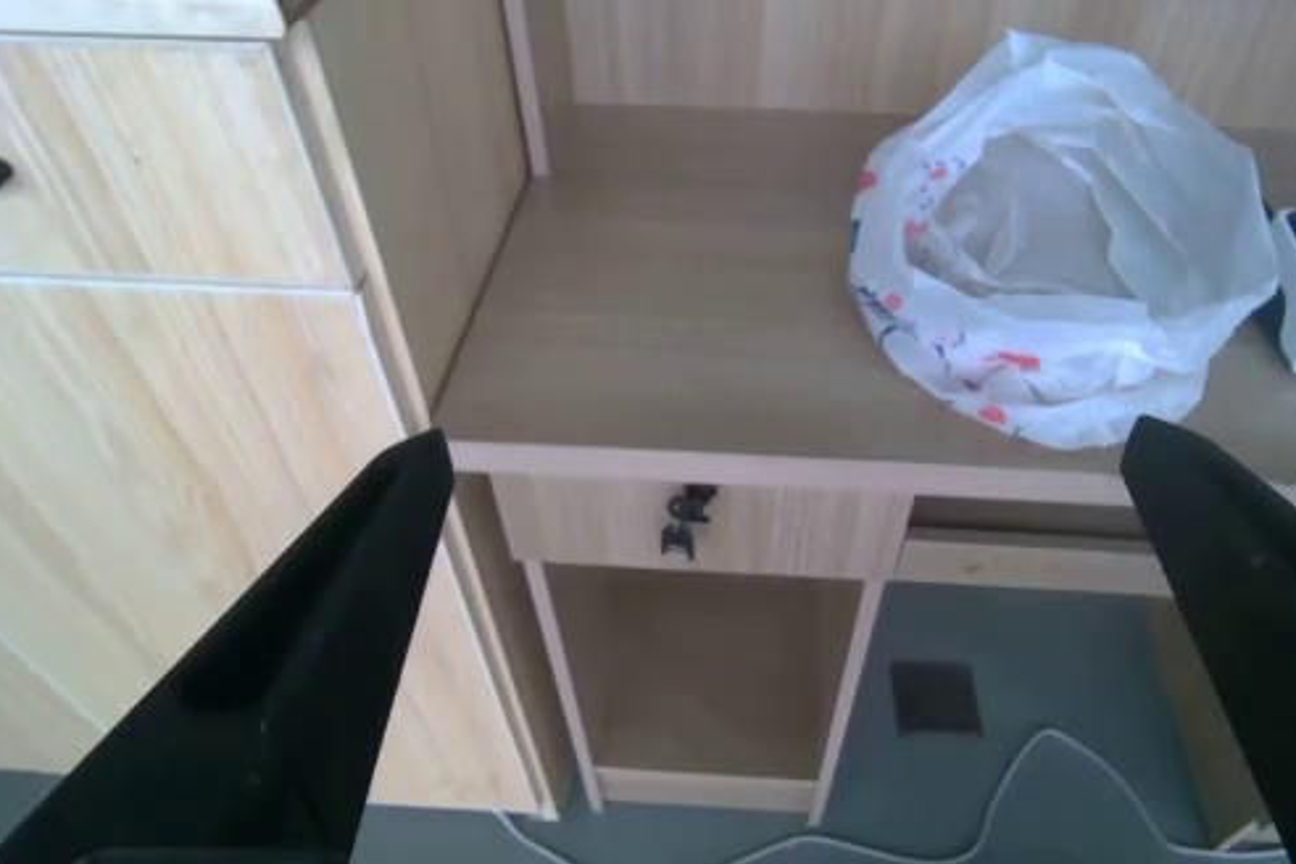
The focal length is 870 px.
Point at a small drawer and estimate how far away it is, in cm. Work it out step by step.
Pixel: (783, 530)
Opposite edges: (505, 518), (902, 537)
Span in the image = sqrt((902 - 505)^2 + (537 - 518)^2) = 397 px
Actual span ≈ 28.5 cm
Depth = focal length * actual span / span in the image = 870 * 28.5 / 397 = 62.5 cm
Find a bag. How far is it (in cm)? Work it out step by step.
Pixel: (1062, 259)
Opposite edges: (913, 124), (1205, 371)
Span in the image = sqrt((1205 - 913)^2 + (371 - 124)^2) = 382 px
Actual span ≈ 26.6 cm
Depth = focal length * actual span / span in the image = 870 * 26.6 / 382 = 60.6 cm
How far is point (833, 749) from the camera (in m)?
0.895
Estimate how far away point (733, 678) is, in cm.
105.6
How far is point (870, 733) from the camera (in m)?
1.124
